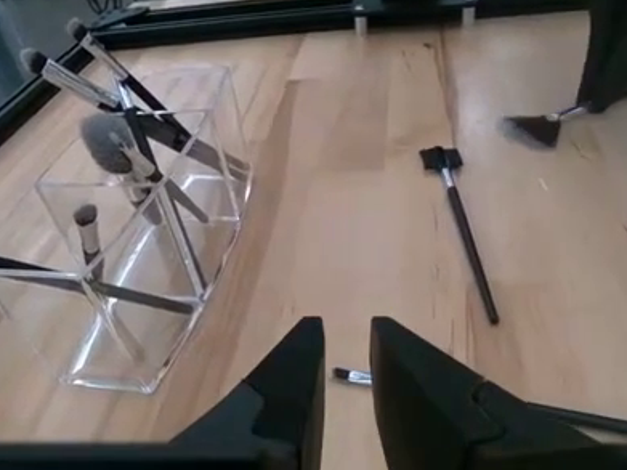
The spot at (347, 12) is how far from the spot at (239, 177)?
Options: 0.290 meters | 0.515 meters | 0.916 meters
0.290 meters
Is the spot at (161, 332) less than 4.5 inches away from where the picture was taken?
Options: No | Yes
No
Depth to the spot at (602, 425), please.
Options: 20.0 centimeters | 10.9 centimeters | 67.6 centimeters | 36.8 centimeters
20.0 centimeters
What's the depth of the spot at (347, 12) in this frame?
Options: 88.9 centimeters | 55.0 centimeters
55.0 centimeters
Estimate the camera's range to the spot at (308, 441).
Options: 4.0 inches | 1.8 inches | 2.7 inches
2.7 inches
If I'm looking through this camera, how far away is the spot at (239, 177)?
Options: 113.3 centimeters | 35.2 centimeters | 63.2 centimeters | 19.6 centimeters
35.2 centimeters
